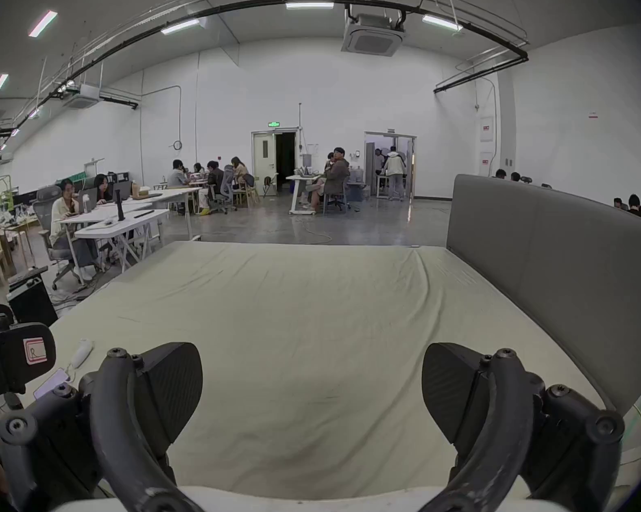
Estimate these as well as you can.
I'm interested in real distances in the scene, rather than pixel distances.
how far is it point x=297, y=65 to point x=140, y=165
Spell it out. Six hundred sixty-four centimetres
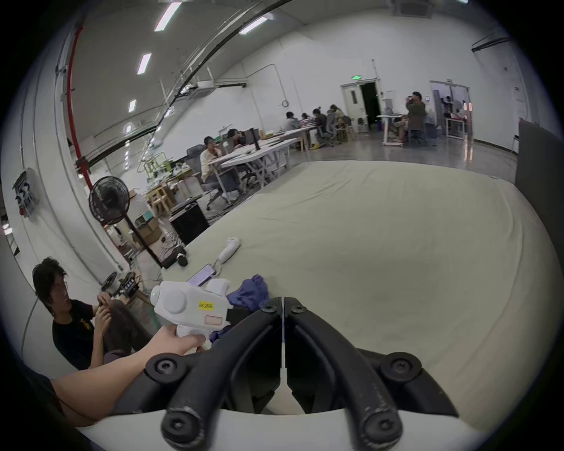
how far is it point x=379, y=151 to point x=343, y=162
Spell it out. Two hundred seventy-seven centimetres
